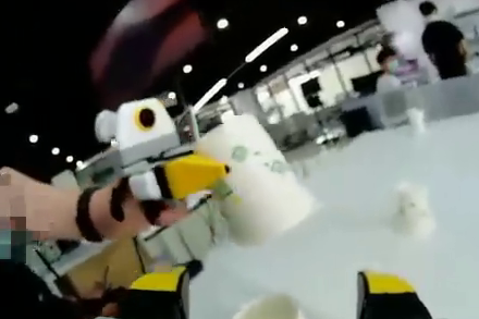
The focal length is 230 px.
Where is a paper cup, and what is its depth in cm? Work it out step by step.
Location: (267, 203)
Endpoints: (214, 130), (282, 232)
Span in the image = √((282 − 214)² + (232 − 130)²) = 123 px
True span ≈ 8.4 cm
Distance = focal length × true span / span in the image = 230 × 8.4 / 123 = 15.7 cm
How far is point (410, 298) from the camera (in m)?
0.070
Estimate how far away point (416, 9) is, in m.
3.053
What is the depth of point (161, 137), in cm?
23.1
